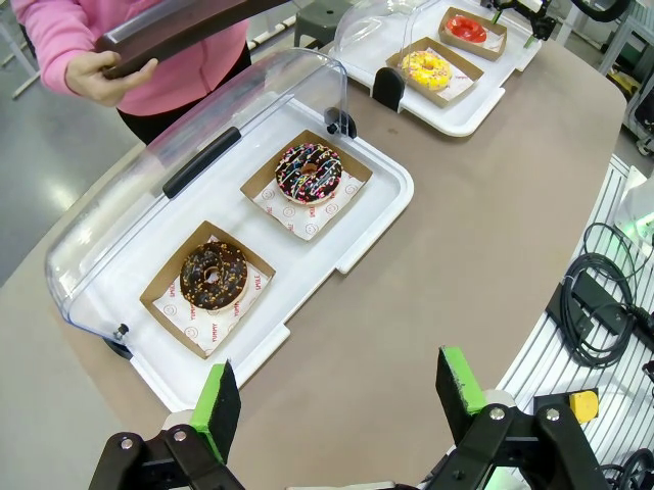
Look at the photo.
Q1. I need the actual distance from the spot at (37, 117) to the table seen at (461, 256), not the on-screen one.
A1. About 2.653 metres

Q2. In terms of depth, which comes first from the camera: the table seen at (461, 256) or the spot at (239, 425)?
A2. The spot at (239, 425)

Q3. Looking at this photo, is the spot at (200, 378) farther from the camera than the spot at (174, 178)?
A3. Yep

